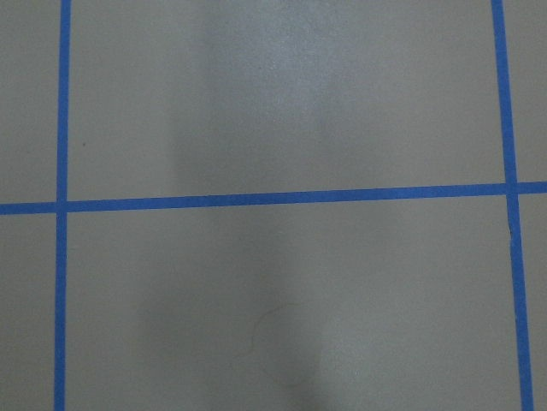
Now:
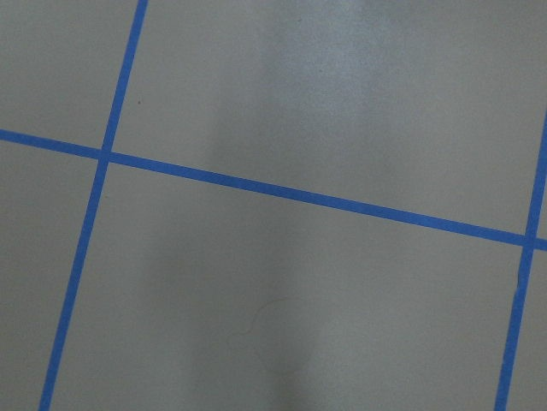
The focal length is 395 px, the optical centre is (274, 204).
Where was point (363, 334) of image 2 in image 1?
[368, 324]
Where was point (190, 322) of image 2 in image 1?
[188, 356]
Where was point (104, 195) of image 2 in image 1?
[70, 247]
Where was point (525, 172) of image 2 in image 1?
[489, 120]
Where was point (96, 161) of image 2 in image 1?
[54, 215]
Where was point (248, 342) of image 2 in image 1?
[253, 362]
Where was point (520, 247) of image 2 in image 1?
[504, 196]
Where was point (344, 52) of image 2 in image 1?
[278, 44]
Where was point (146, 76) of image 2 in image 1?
[85, 116]
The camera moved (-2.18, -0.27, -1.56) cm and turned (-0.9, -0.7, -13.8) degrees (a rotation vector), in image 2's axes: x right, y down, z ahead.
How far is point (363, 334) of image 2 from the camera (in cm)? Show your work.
In image 1: (368, 324)
Lens distortion: small
With the camera's turn undone = (368, 324) rotated by (0.9, 0.7, 13.8) degrees = (342, 337)
Shift in x = 342 - 363 = -21 px
Pixels from centre = 342 - 274 = 68 px
Depth = (focal length * move right - pixels from centre * move ahead) / shift = (395 * (-2.18) - 68 * (-1.56)) / (-21) = (-861.1 - (-106.08)) / (-21) = -755.02 / (-21) = 36.0 cm
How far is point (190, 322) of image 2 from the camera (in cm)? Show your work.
In image 1: (188, 356)
Lens distortion: small
With the camera's turn undone = (188, 356) rotated by (0.9, 0.7, 13.8) degrees = (161, 324)
Shift in x = 161 - 190 = -29 px
Pixels from centre = 161 - 274 = -113 px
Depth = (focal length * move right - pixels from centre * move ahead) / shift = (395 * (-2.18) - (-113) * (-1.56)) / (-29) = (-861.1 - 176.28) / (-29) = -1037.38 / (-29) = 35.8 cm
